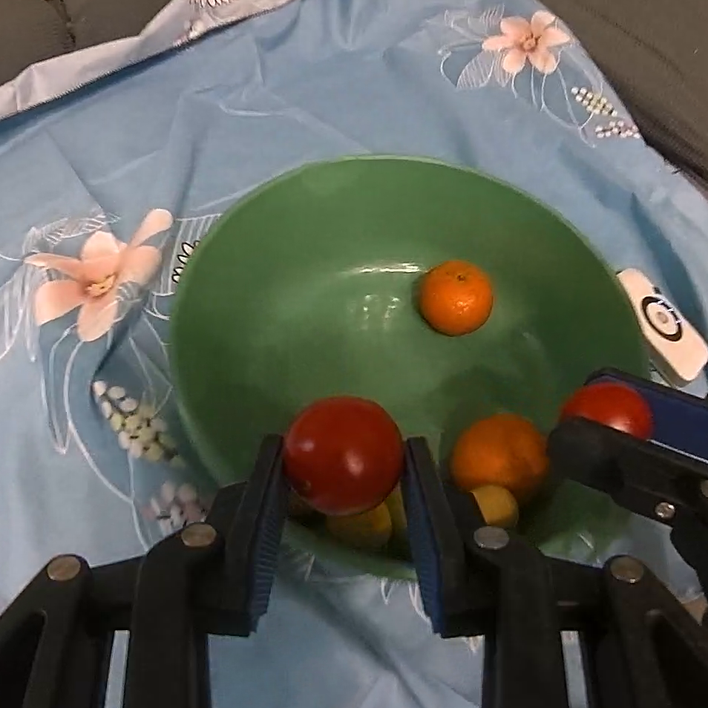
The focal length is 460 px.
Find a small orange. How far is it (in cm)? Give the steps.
Pixel: (453, 291)
Edges: (418, 297), (493, 297)
Span in the image = 493 − 418 = 75 px
Physical span ≈ 4.1 cm
Distance from the camera = focal length × physical span / span in the image = 460 × 4.1 / 75 = 25.1 cm
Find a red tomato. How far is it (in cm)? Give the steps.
Pixel: (342, 448)
Edges: (283, 455), (402, 455)
Span in the image = 402 − 283 = 119 px
Physical span ≈ 2.9 cm
Distance from the camera = focal length × physical span / span in the image = 460 × 2.9 / 119 = 11.2 cm
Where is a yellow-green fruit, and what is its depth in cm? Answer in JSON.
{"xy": [499, 505], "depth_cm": 16.4}
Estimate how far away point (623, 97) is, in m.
0.476
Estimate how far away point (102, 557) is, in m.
0.177
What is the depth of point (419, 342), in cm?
25.4
